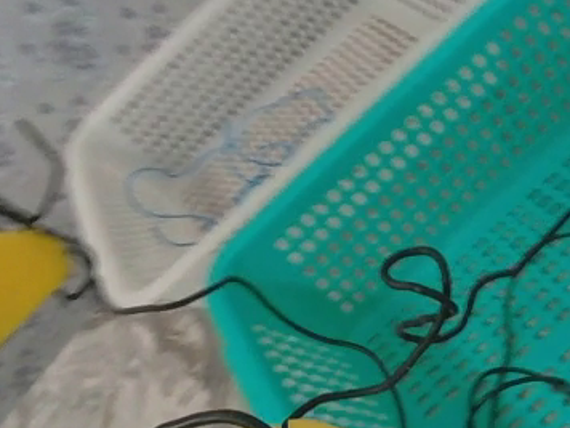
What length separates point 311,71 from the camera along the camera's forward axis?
0.601 metres

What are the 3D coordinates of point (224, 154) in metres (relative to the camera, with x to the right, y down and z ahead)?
(-0.058, -0.057, 0.606)

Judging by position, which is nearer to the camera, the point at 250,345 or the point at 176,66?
the point at 250,345

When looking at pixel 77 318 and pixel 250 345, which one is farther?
pixel 77 318

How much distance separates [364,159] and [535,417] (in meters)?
0.168

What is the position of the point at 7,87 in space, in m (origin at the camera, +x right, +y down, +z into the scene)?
(-0.241, -0.110, 0.538)

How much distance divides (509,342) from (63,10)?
44.9cm

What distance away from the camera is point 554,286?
0.357 metres

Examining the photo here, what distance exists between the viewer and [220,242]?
1.256ft

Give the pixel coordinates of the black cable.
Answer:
(442, 308)

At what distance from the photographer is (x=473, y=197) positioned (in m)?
0.405

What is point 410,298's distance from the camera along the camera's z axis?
1.326ft

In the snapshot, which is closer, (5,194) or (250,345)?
(250,345)

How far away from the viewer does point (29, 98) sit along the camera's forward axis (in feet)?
1.812

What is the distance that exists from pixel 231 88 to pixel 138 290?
0.847 feet

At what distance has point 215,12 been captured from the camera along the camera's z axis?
0.569 meters

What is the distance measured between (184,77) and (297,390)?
0.359 m

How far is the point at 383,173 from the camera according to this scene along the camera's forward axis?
379mm
